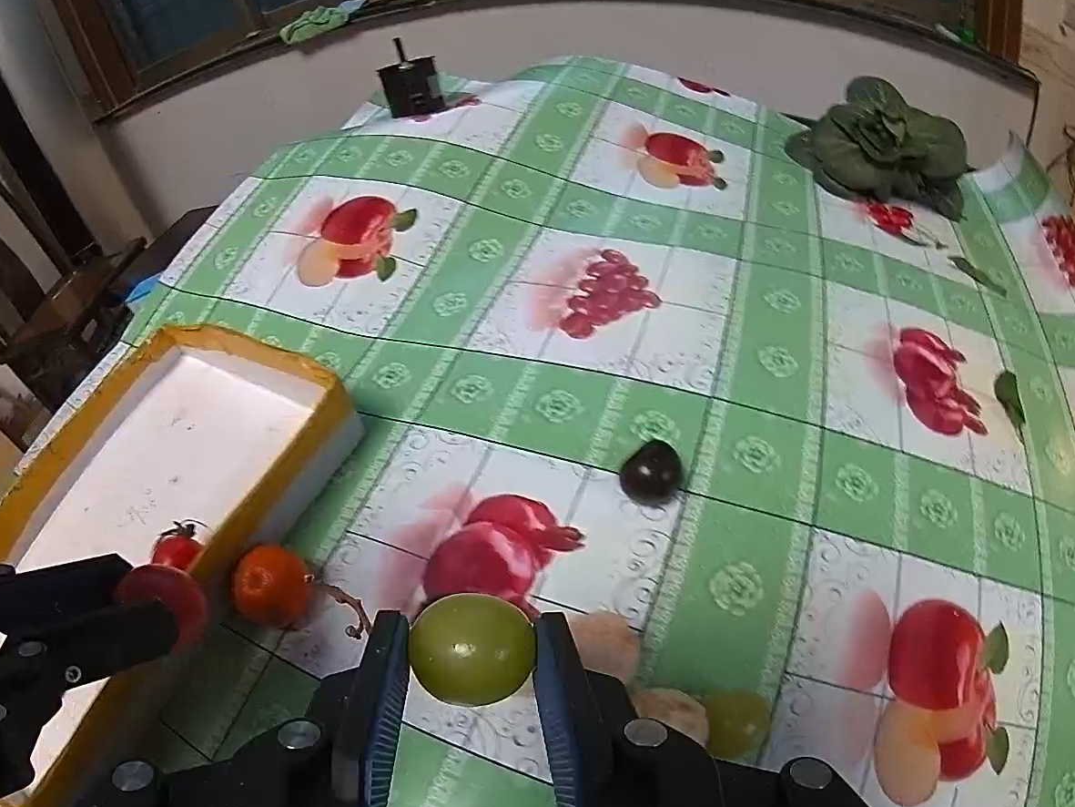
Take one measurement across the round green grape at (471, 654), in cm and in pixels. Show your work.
Actual span: about 2.4 cm
Edges: (471, 594), (471, 707)
Apparent span = 707 - 594 = 113 px
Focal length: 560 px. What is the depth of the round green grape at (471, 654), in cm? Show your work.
Distance = focal length * actual span / apparent span = 560 * 2.4 / 113 = 11.9 cm
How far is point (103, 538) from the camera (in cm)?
28.7
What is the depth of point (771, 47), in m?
0.772
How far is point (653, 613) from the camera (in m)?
0.210
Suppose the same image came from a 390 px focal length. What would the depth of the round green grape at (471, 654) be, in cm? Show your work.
Distance = focal length * actual span / apparent span = 390 * 2.4 / 113 = 8.3 cm
